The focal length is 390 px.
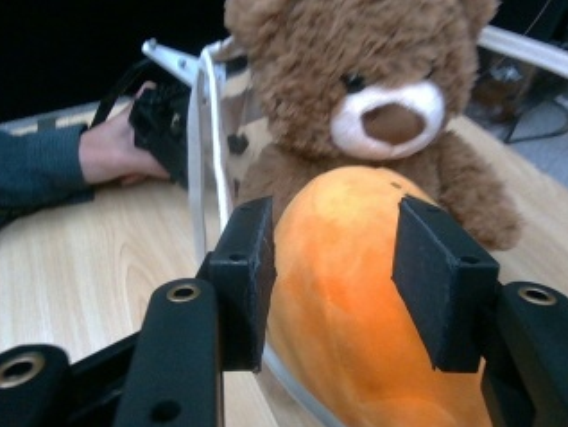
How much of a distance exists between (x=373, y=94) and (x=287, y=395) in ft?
0.72

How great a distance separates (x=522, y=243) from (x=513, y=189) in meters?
0.08

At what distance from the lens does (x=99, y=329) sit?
324 millimetres

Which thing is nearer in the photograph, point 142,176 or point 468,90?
point 468,90

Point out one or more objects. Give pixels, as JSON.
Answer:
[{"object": "orange plush", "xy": [357, 295]}]

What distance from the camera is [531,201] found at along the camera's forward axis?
43.0 cm

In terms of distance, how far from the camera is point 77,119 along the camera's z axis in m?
0.52

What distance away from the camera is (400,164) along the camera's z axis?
0.25 meters

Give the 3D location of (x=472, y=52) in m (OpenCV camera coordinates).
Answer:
(0.106, -0.090, 0.214)

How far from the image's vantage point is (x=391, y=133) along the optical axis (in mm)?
198

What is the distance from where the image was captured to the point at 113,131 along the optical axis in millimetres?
384

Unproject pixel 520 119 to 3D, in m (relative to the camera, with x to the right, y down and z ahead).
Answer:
(1.009, -0.401, 1.617)

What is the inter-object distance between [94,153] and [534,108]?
1.84 meters

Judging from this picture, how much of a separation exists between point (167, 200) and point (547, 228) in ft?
1.34

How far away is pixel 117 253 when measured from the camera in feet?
1.23

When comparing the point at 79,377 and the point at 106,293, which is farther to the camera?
the point at 106,293

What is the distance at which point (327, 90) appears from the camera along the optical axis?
7.96 inches
